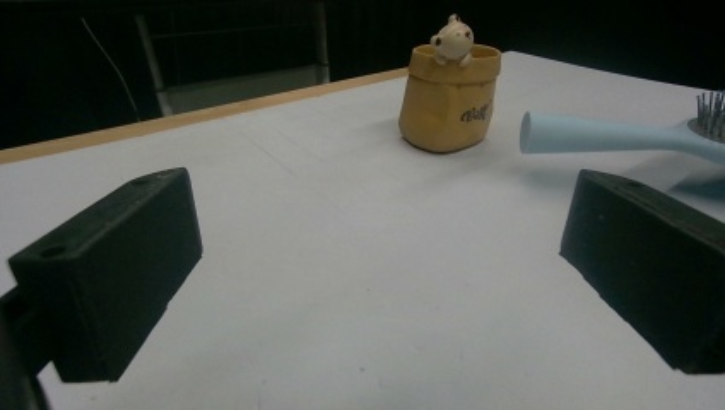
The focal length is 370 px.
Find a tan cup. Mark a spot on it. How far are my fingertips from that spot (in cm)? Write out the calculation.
Where the fingertips would meet: at (379, 189), depth ≈ 10.8 cm
Tan cup: at (447, 111), depth ≈ 30.0 cm
Ahead = object depth - fingertip depth = 30.0 - 10.8 = 19.2 cm
Right of the fingertips ≈ 6.3 cm
Down from the fingertips ≈ -7.1 cm
Total distance = √(ahead² + right² + down²) = √(19.2² + 6.3² + (-7.1)²) = 21.4 cm
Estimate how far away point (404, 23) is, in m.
2.024
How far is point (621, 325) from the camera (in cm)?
17.4
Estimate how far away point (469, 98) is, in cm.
29.9
